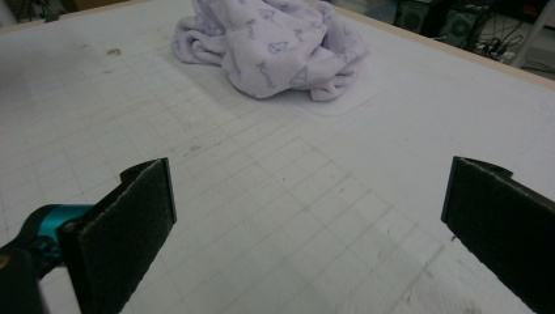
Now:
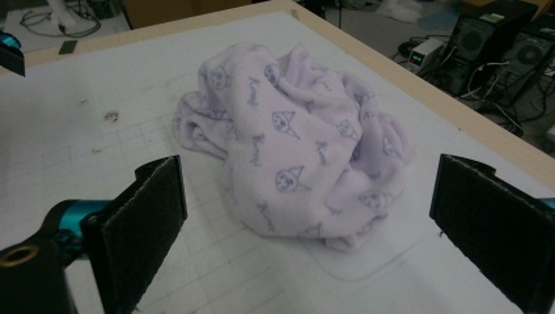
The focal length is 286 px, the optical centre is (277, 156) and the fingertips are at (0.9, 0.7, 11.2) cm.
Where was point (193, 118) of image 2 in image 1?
[191, 32]
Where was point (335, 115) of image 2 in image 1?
[305, 15]
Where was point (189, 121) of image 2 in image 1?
[188, 36]
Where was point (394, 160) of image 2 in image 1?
[353, 36]
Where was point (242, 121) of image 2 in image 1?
[236, 14]
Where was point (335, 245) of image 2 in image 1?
[319, 94]
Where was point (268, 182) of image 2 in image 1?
[263, 48]
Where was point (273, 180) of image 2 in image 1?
[266, 48]
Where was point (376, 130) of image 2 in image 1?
[337, 24]
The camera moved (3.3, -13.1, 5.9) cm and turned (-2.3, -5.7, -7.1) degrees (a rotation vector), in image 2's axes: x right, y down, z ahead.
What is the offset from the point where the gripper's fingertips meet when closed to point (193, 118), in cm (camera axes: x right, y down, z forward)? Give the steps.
Same point in image 1: (191, 32)
Lens distortion: small
Corrected for the turn = (191, 32) rotated by (2.3, 5.7, 7.1) degrees = (236, 13)
Disparity in y = 13 − 118 = -105 px
Pixels from centre = 13 − 156 = -143 px
Depth = (focal length × move down − pixels from centre × move ahead) ÷ disparity = (286 × (-13.1) − (-143) × 5.9) ÷ (-105) = (-3746.6 − (-843.7)) ÷ (-105) = -2902.9 ÷ (-105) = 27.6 cm
Right of the camera = (x − centre x) × depth ÷ focal length = (193 − 277) × 27.6 ÷ 286 = -8.1 cm
Down from the camera = (y − centre y) × depth ÷ focal length = (118 − 156) × 27.6 ÷ 286 = -3.7 cm
From the fingertips = (right, down, depth) − fingertips = (-8.1, -3.7, 27.6) − (0.9, 0.7, 11.2) = (-9.0, -4.4, 16.4) cm
Is that point where the fingertips would close? no
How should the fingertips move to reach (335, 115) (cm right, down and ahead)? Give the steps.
Same point in image 1: (305, 15)
Lens distortion: small
Corrected for the turn = (305, 15) rotated by (2.3, 5.7, 7.1) degrees = (354, 4)
Disparity in y = 4 − 115 = -111 px
Pixels from centre = 4 − 156 = -152 px
Depth = (focal length × move down − pixels from centre × move ahead) ÷ disparity = (286 × (-13.1) − (-152) × 5.9) ÷ (-111) = (-3746.6 − (-896.8)) ÷ (-111) = -2849.8 ÷ (-111) = 25.7 cm
Right of the camera = (x − centre x) × depth ÷ focal length = (335 − 277) × 25.7 ÷ 286 = 5.2 cm
Down from the camera = (y − centre y) × depth ÷ focal length = (115 − 156) × 25.7 ÷ 286 = -3.7 cm
From the fingertips = (right, down, depth) − fingertips = (5.2, -3.7, 25.7) − (0.9, 0.7, 11.2) = (4.3, -4.4, 14.5) cm
Is that point where the fingertips would close? no
